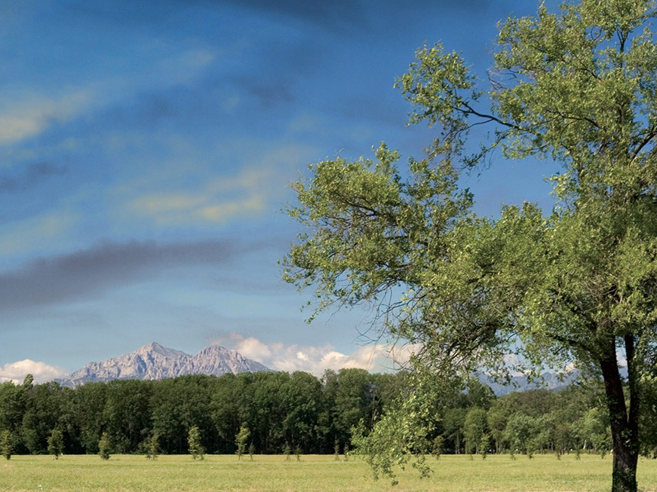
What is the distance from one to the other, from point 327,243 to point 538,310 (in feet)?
26.1

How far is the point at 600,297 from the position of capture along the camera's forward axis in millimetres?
23900

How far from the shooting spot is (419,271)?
2568cm

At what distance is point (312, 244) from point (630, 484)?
14516mm

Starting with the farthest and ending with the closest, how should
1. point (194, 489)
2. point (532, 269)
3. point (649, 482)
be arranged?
point (649, 482) > point (194, 489) > point (532, 269)

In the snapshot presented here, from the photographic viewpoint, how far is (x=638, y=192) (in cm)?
2518

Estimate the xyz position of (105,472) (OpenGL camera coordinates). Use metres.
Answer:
(-17.08, -17.44, -57.80)

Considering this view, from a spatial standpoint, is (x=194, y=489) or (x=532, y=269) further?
(x=194, y=489)

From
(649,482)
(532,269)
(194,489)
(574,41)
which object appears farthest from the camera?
(649,482)

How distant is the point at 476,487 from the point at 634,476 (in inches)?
633

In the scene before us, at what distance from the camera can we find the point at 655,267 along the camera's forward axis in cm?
2265

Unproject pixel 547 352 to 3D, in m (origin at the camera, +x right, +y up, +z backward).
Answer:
(6.91, -3.39, -24.43)

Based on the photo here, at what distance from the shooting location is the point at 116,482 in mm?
44646

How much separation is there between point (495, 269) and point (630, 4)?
11.6 m

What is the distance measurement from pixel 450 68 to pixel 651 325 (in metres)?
11.7

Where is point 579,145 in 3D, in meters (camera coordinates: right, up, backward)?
(8.72, 3.51, -26.80)

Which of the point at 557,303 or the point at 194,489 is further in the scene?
the point at 194,489

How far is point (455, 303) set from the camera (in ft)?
80.9

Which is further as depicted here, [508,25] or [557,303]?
[508,25]

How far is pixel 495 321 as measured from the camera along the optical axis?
2517 cm

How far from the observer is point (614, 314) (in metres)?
22.8

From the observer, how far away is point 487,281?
78.1 ft

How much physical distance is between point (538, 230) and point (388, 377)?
25.5 feet
